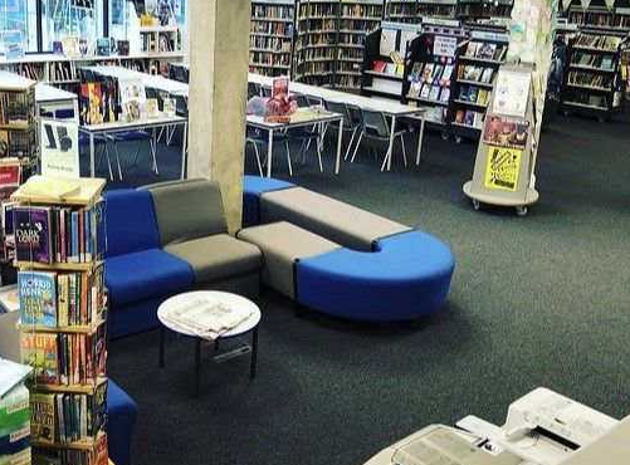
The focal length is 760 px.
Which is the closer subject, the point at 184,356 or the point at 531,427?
the point at 531,427

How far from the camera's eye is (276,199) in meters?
7.45

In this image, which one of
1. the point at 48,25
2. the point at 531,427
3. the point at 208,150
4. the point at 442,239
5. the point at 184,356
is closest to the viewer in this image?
the point at 531,427

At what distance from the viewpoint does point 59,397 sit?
3292 mm

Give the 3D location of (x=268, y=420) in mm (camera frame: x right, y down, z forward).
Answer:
(-304, 1213, 4941)

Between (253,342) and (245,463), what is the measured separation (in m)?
1.00

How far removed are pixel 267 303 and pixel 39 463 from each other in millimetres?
3413

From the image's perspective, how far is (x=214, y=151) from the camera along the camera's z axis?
706 cm

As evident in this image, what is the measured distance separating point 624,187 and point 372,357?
6.95 m

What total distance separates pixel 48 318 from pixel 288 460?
6.30 ft

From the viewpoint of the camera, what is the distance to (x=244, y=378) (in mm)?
5405

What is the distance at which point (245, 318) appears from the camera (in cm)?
521

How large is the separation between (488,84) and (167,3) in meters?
6.38

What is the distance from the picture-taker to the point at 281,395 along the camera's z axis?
17.2 feet

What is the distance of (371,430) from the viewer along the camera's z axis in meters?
4.93

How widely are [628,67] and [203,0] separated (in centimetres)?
1473

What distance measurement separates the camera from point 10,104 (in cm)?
518

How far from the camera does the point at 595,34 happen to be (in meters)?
17.5

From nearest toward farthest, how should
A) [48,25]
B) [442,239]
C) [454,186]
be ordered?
[442,239]
[454,186]
[48,25]

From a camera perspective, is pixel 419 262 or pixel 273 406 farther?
pixel 419 262

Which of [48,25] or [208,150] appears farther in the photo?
[48,25]

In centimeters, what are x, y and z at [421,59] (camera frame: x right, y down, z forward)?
(191, -311, 1364)

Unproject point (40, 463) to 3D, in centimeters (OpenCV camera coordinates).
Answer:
(-121, 102, 330)
